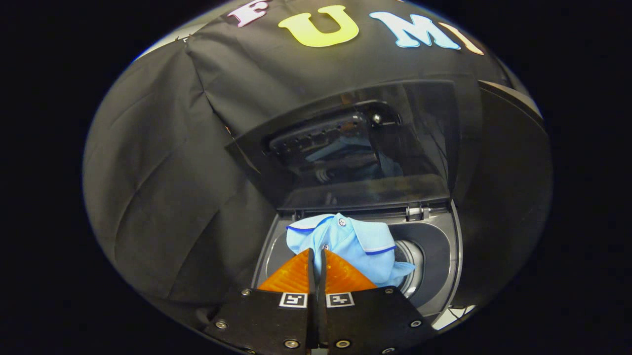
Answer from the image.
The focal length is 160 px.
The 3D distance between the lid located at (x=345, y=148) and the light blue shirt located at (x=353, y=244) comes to 0.15 m.
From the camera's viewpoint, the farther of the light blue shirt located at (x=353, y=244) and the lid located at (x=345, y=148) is the lid.
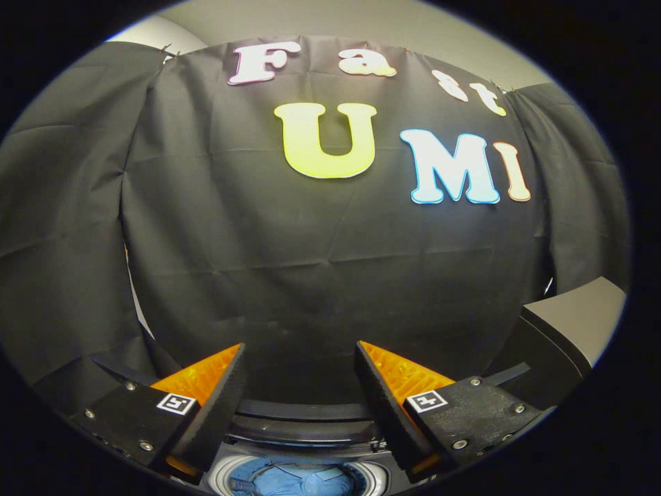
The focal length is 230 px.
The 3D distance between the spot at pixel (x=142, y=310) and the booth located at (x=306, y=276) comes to 0.52 m.
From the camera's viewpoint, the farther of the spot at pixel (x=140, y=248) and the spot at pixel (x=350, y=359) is the spot at pixel (x=350, y=359).
